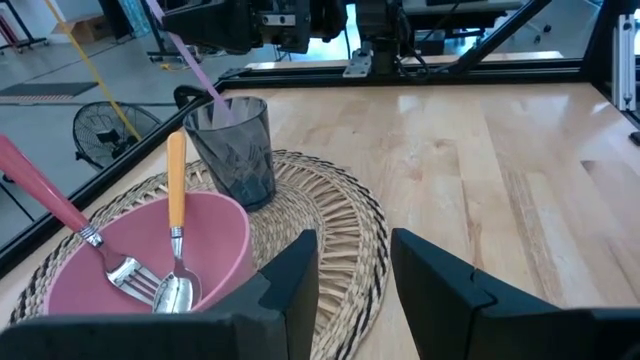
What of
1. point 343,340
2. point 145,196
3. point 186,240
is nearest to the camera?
point 343,340

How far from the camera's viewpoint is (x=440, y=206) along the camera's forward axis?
0.365 m

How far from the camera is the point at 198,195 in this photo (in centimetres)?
30.0

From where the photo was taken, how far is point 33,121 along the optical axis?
122.12 inches

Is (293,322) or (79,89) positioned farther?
(79,89)

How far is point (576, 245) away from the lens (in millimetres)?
302

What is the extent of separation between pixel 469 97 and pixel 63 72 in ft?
18.115

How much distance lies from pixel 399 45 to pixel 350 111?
177 millimetres

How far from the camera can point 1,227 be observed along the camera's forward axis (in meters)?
1.840

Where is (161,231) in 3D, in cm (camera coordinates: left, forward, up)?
(15.4, 30.7, -4.6)

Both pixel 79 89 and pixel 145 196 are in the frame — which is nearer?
pixel 145 196

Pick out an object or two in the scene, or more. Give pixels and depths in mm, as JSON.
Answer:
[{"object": "orange handle", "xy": [175, 190], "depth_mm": 297}, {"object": "red handle", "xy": [55, 204], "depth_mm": 256}]

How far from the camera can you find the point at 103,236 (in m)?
0.280

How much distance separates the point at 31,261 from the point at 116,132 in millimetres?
1439

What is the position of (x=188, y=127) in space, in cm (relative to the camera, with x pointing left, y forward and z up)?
(13.3, 32.1, 5.5)

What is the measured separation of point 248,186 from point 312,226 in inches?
3.32

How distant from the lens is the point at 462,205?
14.25 inches

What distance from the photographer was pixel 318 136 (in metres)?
0.521
